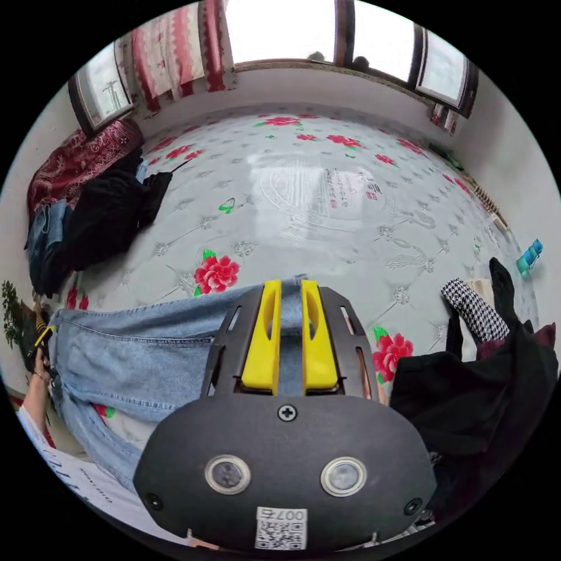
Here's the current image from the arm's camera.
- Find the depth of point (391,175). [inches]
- 14.6 inches.
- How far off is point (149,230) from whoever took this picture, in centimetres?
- 30.5 centimetres.
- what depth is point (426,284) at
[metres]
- 0.235 metres.
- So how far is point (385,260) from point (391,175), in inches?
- 14.2 inches.
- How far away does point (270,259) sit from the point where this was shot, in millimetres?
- 259 millimetres.
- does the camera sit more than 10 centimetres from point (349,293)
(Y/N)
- Y.
